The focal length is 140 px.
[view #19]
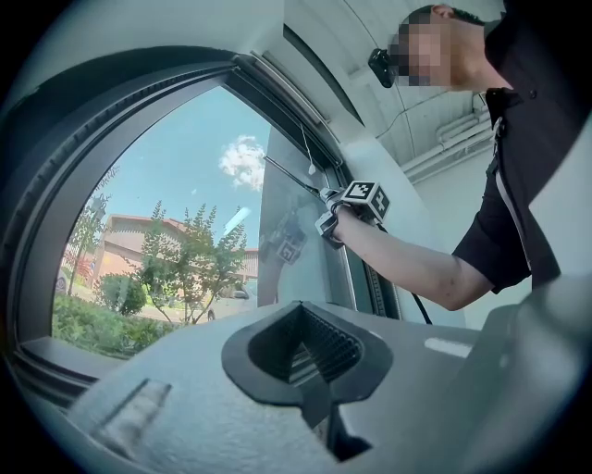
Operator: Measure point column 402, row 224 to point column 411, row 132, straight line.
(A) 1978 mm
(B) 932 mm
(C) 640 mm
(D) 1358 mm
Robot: A
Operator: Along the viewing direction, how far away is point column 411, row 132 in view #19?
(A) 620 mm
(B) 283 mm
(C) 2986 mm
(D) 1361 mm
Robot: D
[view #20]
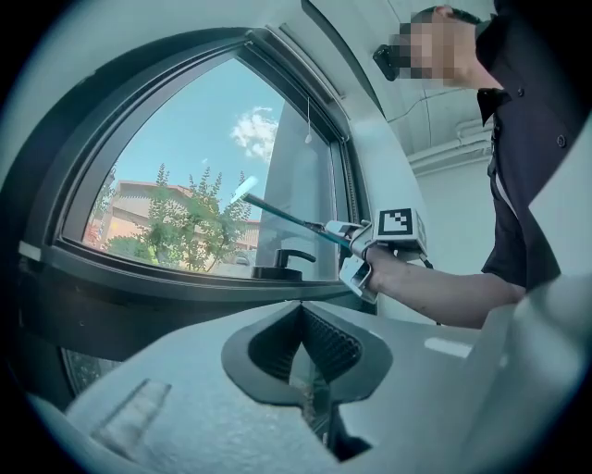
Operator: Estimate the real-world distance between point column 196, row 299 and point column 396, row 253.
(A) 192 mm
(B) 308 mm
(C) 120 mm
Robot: B
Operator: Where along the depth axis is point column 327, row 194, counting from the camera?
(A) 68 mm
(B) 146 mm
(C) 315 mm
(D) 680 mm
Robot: D
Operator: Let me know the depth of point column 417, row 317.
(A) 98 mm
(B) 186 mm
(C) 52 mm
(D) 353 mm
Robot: D
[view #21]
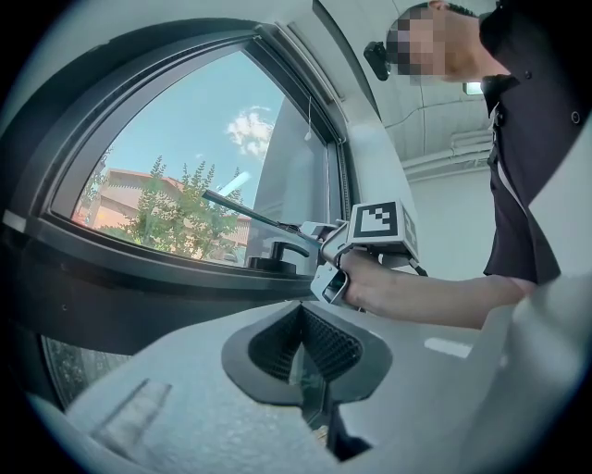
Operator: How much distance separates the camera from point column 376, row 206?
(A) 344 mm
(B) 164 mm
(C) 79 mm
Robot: B
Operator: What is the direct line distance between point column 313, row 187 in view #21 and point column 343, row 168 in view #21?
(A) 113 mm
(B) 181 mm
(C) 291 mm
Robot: B
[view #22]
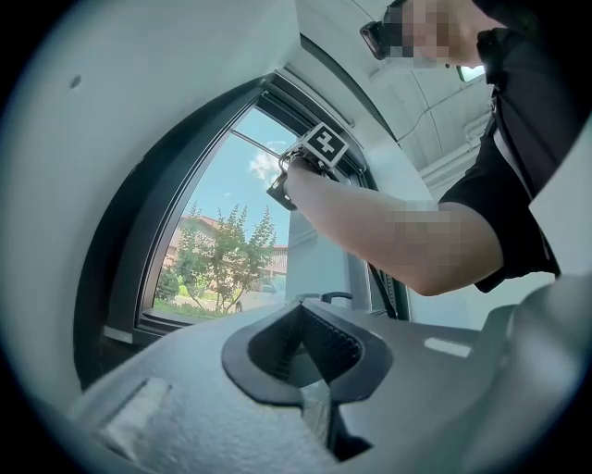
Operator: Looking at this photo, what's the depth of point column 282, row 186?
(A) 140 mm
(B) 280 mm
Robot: B
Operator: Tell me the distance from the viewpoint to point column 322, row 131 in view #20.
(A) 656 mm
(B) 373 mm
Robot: A
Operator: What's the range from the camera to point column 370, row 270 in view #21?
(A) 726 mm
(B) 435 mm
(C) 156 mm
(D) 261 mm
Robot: C
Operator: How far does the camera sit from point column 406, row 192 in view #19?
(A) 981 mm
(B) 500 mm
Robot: B
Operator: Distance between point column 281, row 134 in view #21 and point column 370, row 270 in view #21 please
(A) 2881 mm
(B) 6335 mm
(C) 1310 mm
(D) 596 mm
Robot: D
